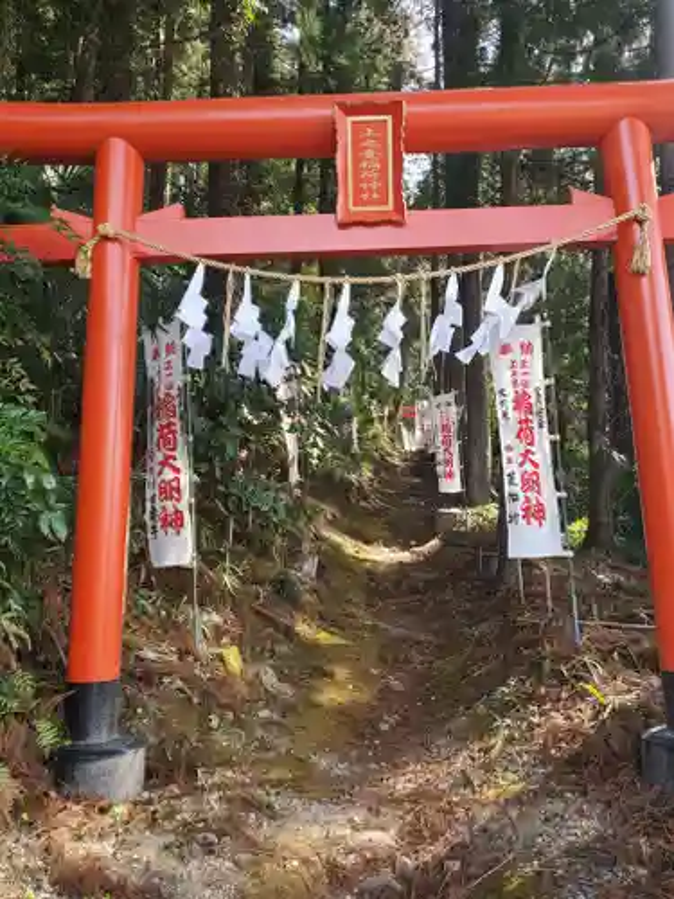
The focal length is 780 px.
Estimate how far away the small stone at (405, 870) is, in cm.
388.1
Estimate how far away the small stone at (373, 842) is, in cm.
421.9
